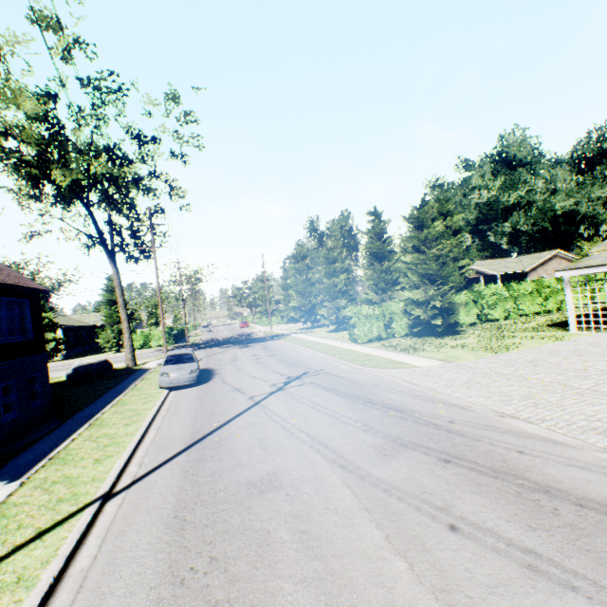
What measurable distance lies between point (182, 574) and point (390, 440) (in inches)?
185

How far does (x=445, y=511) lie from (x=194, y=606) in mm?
3563

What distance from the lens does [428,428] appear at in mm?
7383

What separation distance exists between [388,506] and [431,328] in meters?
20.7

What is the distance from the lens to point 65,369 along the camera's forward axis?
96.6ft

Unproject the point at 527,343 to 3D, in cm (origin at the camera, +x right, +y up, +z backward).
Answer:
(1160, -208, -1570)

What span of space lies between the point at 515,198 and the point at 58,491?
245ft

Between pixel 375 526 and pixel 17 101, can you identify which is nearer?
pixel 375 526

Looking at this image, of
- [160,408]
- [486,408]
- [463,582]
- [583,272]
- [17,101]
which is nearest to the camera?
[463,582]

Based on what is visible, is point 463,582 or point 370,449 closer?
point 463,582

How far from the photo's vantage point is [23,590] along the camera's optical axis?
3943 millimetres

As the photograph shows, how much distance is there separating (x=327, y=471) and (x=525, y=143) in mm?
84672

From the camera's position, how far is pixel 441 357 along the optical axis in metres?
15.0

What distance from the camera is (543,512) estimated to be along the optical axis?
4.29m

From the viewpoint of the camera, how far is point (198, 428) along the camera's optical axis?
933cm

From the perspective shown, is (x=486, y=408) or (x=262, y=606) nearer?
(x=262, y=606)

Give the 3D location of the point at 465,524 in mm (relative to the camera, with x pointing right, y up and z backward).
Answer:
(2271, -3096, -4262)

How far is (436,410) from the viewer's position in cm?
841

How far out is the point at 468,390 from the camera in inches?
378

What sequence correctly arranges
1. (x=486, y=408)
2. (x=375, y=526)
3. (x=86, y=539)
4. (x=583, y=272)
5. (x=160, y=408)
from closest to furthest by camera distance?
(x=375, y=526) → (x=86, y=539) → (x=486, y=408) → (x=160, y=408) → (x=583, y=272)

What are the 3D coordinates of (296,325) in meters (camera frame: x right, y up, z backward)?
(-1.27, -3.98, -54.25)

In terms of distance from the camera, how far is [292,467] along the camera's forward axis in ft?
20.9

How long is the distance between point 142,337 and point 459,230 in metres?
40.2
